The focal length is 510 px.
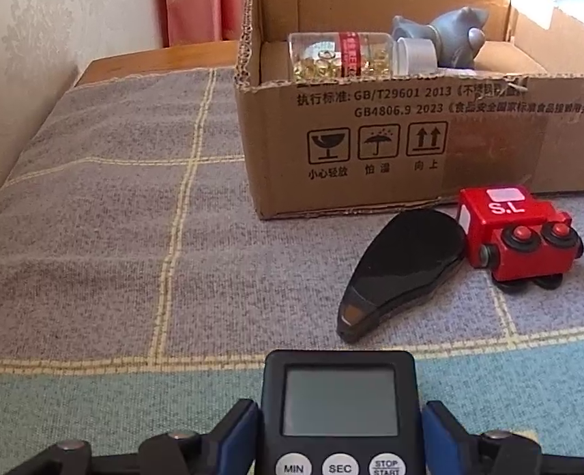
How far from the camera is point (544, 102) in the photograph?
0.228 m

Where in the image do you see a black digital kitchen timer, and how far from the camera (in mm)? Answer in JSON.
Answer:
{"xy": [341, 447], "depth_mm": 125}

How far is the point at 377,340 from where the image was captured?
0.684 feet

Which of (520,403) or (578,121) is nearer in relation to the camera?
(520,403)

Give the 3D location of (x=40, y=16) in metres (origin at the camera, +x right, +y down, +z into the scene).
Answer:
(-0.229, -0.203, 0.389)

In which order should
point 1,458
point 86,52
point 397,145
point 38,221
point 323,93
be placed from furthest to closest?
point 86,52 > point 38,221 > point 397,145 > point 323,93 > point 1,458

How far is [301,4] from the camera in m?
0.422

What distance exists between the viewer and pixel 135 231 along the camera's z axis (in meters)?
0.267

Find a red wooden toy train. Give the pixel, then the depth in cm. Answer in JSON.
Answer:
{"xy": [515, 242], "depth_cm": 20.8}

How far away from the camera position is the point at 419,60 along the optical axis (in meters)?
0.295

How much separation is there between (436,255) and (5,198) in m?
0.267

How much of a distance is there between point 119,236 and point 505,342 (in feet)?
0.659

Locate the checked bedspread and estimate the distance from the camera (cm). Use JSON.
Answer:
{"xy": [75, 256], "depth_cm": 25.0}

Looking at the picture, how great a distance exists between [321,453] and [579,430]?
116 millimetres

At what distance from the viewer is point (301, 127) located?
0.760 feet

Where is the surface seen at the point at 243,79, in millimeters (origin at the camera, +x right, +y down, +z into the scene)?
(-23, -73, 227)

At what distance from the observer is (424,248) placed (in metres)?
0.230

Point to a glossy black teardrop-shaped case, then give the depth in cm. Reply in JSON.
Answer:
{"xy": [402, 269], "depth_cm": 22.1}

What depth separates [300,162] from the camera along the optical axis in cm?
24.5

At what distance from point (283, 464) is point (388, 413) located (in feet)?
0.105

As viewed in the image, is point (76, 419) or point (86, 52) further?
point (86, 52)
